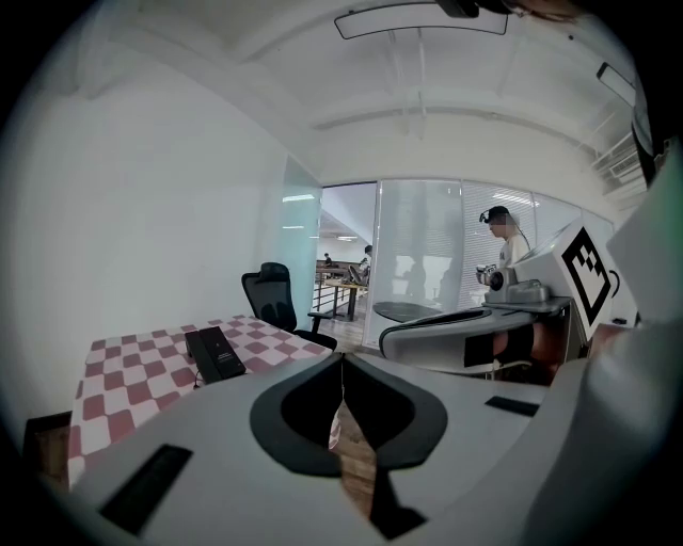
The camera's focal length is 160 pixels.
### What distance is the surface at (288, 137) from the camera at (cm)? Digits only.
175.7

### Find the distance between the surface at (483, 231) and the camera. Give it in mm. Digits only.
1603

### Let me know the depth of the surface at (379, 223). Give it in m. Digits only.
2.110

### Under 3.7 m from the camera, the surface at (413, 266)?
Yes.

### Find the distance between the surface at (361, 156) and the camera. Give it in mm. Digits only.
2105

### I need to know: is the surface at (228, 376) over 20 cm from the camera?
Yes.

